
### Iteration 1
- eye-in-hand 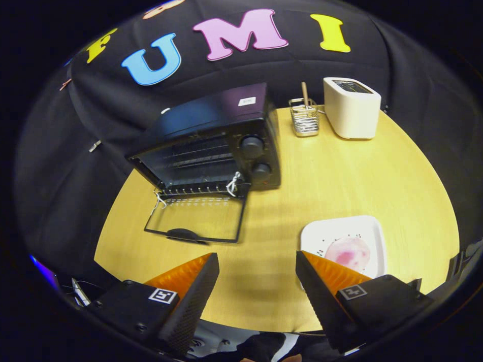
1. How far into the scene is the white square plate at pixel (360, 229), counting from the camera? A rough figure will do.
232 mm.
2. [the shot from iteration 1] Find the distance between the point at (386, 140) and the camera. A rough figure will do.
343 mm.
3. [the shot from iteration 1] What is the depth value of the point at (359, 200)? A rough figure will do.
275 mm.

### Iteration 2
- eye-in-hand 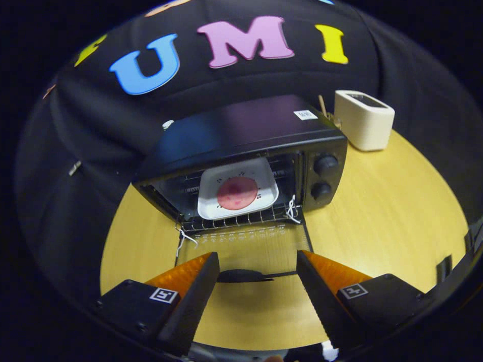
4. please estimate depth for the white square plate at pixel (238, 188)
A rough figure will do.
320 mm.
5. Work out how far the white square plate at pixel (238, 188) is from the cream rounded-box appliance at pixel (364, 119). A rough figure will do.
397 mm.
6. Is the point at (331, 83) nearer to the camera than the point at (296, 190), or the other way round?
The point at (296, 190).
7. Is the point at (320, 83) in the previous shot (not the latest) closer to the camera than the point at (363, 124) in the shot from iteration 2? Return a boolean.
False

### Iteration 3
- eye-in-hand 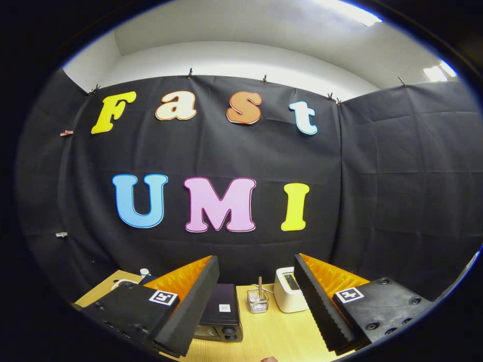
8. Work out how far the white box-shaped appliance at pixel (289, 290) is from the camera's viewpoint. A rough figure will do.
461 mm.
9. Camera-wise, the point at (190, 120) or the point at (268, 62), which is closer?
The point at (190, 120).
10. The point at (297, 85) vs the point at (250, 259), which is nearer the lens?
The point at (250, 259).
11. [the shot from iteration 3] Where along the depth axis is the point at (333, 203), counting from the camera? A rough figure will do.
1015 mm.
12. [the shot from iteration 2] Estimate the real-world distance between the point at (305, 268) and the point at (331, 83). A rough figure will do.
885 mm.
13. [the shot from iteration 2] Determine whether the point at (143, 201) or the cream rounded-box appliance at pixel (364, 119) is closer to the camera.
The cream rounded-box appliance at pixel (364, 119).
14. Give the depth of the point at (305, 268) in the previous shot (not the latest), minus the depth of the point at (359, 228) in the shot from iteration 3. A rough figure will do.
-727 mm.
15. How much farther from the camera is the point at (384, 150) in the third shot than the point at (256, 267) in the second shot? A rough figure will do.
453 mm.
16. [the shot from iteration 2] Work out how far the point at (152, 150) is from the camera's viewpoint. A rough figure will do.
292 mm.
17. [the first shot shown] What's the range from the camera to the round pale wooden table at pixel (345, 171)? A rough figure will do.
334 mm.
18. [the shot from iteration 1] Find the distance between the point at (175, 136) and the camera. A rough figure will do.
274 mm.
